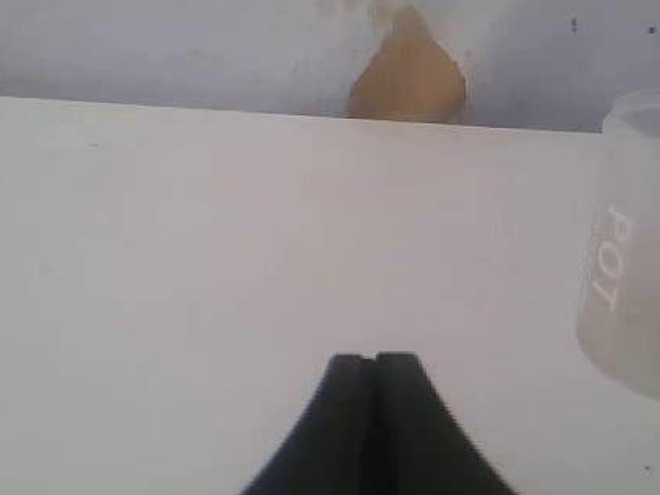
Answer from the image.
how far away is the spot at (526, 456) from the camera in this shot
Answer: ~36.6cm.
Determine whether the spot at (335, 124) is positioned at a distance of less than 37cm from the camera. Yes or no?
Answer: No.
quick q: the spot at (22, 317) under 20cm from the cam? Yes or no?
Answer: No.
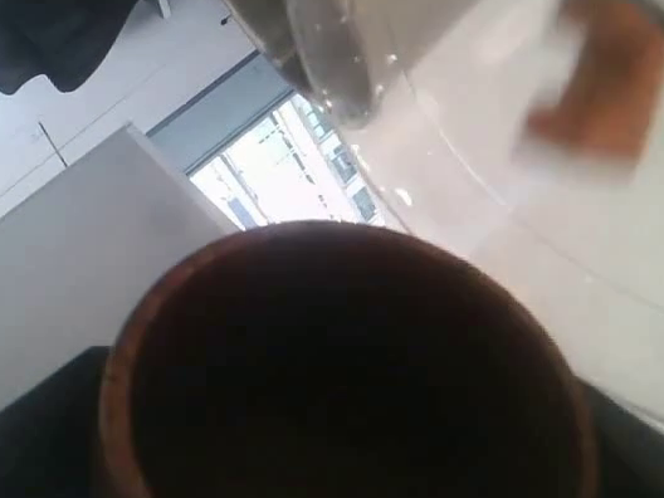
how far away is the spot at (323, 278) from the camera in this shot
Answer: ~11.4cm.
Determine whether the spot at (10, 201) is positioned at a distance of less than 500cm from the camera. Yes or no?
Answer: Yes.
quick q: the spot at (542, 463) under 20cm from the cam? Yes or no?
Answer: Yes.
